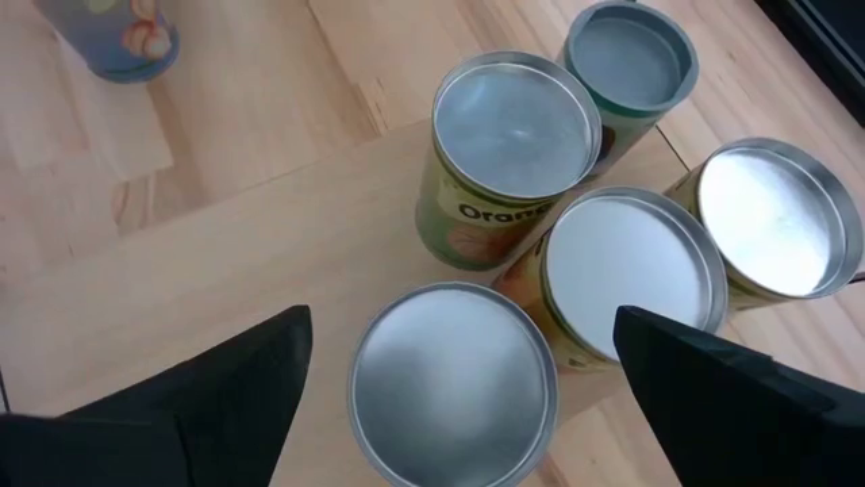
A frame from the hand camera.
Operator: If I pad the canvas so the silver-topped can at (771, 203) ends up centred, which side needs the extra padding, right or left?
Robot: Right
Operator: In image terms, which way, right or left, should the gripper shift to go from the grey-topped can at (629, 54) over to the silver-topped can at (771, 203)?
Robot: Right
